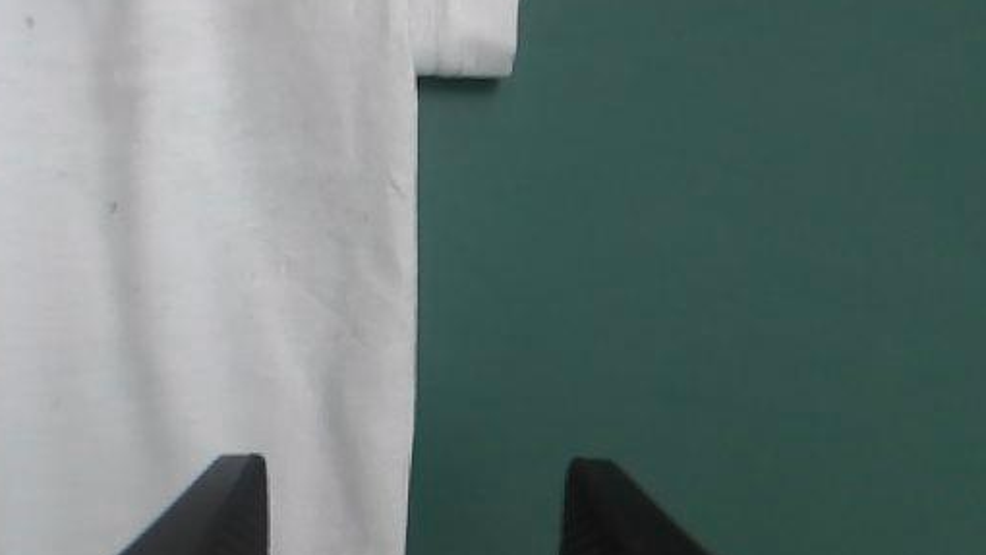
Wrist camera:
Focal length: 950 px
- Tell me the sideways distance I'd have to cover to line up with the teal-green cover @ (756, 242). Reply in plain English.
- It's 9.4 centimetres right.
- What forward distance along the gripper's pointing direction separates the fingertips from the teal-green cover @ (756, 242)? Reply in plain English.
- 14.6 centimetres along the approach axis.
